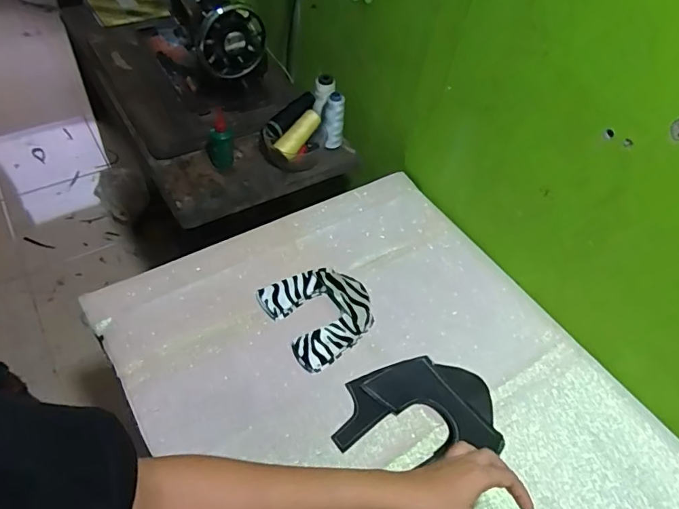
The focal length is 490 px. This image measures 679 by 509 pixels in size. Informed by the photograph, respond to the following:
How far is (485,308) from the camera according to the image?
2.526ft

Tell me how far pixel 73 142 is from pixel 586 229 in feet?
6.373

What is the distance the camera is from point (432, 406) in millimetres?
654

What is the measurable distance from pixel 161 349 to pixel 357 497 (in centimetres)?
38.5

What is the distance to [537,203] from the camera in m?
0.719

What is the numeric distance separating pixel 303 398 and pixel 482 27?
58.4 cm

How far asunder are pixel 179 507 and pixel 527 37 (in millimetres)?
669

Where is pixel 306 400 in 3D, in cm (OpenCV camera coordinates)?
(-4.5, 19.6, 64.9)

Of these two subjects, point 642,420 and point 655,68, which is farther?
point 642,420

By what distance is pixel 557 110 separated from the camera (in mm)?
656

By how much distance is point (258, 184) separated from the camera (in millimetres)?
907

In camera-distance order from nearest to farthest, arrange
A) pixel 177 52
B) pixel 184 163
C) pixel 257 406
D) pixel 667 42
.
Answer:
pixel 667 42, pixel 257 406, pixel 184 163, pixel 177 52

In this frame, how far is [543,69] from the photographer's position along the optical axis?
0.655 meters

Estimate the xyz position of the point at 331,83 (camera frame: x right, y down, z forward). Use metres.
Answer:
(-0.017, -0.332, 0.944)

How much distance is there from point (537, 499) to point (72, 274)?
1493mm

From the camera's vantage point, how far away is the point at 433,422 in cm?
64.5

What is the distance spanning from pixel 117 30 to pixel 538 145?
3.249ft

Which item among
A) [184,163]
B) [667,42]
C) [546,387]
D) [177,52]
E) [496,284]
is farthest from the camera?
[177,52]

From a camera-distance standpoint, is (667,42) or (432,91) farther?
(432,91)

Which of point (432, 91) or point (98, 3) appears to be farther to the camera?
point (98, 3)

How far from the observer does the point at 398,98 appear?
0.939 m

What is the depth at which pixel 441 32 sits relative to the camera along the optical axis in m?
0.789

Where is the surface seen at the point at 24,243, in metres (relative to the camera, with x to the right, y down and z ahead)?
(-1.090, -0.036, 1.620)
